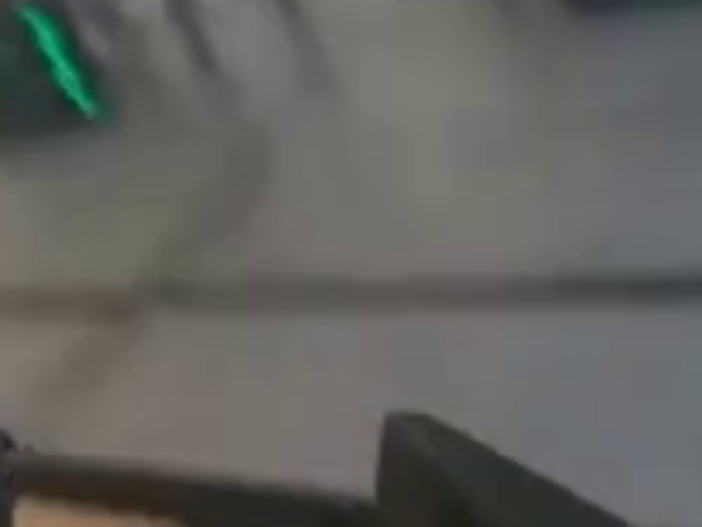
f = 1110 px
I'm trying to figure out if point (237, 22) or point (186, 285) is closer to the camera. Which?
point (186, 285)

